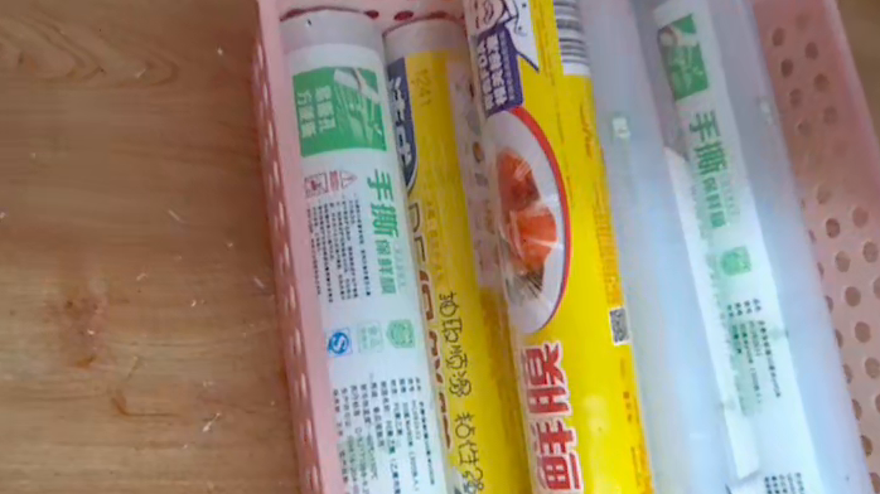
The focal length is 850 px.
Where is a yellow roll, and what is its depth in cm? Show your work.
Pixel: (585, 408)
Endpoints: (526, 423), (639, 405)
Apparent span = √((639 − 526)² + (423 − 405)²) = 114 px
True span ≈ 3.7 cm
Depth = focal length × true span / apparent span = 850 × 3.7 / 114 = 27.6 cm
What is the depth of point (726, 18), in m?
0.35
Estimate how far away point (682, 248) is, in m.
0.31
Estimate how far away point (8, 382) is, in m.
0.30
